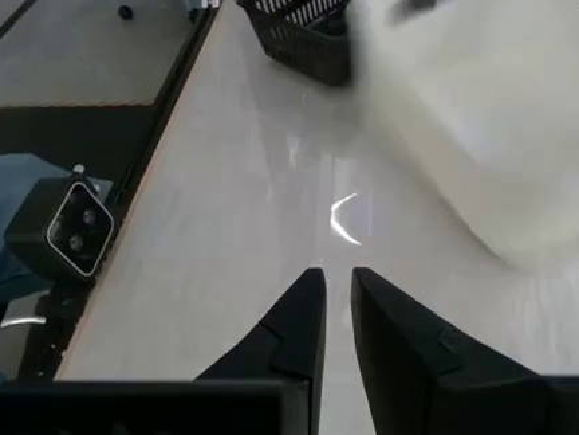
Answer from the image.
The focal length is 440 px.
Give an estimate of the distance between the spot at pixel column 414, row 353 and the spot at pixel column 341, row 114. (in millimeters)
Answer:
Looks like 289 millimeters.
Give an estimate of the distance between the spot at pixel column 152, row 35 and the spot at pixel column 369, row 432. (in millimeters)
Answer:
Looks like 2247 millimeters.
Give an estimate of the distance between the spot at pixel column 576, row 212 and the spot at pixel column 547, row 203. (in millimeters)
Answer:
Looks like 20 millimeters.
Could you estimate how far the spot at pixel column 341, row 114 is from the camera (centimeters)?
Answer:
Somewhere near 33.5 centimeters.
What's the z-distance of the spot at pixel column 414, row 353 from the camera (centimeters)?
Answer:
The camera is 6.4 centimeters from the spot at pixel column 414, row 353.
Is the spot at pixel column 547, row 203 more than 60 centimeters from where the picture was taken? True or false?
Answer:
false
